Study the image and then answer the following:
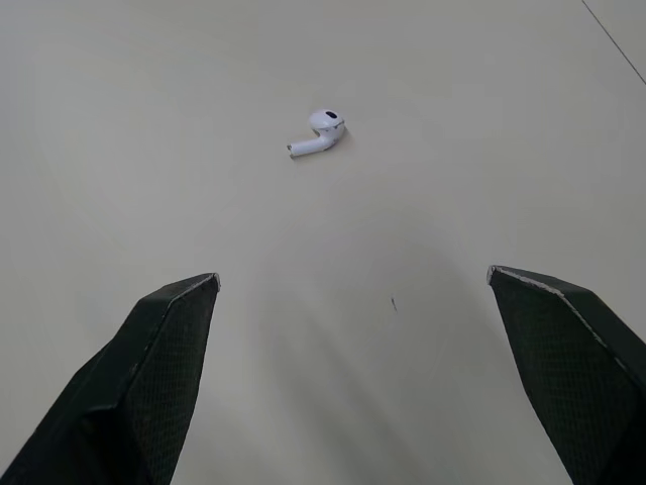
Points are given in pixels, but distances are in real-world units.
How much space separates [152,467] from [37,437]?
18 mm

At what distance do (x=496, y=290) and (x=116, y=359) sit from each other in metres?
0.09

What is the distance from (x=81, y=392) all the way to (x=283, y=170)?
0.490 ft

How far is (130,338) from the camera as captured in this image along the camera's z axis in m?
0.07

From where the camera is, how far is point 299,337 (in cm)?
16.7

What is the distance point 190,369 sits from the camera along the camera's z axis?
0.08 m

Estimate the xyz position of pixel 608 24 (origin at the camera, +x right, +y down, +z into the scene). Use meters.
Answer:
(0.159, -0.124, 0.217)

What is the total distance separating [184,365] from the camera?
7.6 centimetres

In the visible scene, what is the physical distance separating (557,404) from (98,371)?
81 millimetres

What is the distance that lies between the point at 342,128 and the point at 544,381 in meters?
0.15

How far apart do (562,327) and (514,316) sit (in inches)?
0.73

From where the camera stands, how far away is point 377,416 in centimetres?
16.1

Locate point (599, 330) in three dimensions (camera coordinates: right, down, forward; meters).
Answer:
(0.045, 0.014, 0.064)

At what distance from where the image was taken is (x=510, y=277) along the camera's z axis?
3.62 inches

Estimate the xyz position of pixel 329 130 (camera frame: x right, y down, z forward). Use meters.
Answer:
(0.002, -0.057, 0.193)

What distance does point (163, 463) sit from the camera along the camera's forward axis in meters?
0.07

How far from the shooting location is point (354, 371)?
6.51 inches

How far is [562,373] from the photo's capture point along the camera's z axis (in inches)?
2.82
